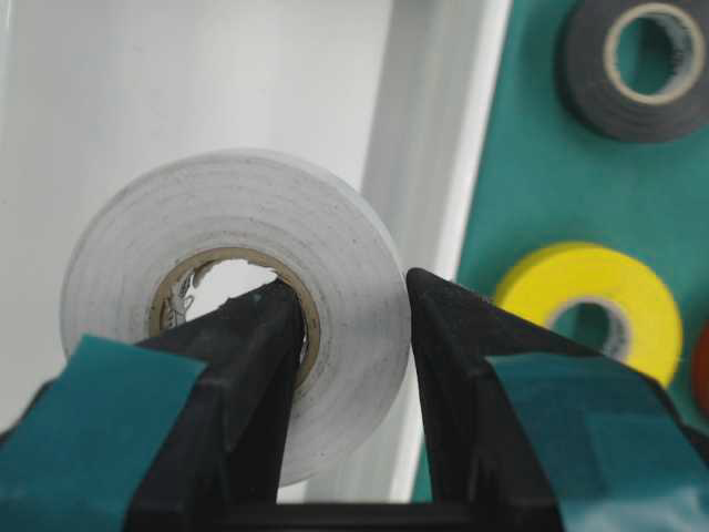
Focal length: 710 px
What's the camera depth reading for the pale cardboard core seen at (312, 318), in centimetres? Roughly is fine.
14cm
What's the camera depth reading for the spot at (506, 50), in centimetres? Roughly is fine.
28cm
What's the camera depth reading for the spot at (93, 233), in centimetres? Roughly is fine.
14cm
What's the camera depth reading for the spot at (137, 330), in centimetres? Roughly is fine.
15cm
What's the camera depth reading for the spot at (615, 160), in centimetres? Roughly is fine.
30cm
What's the camera depth reading for the spot at (439, 173), in centimetres? Roughly is fine.
28cm
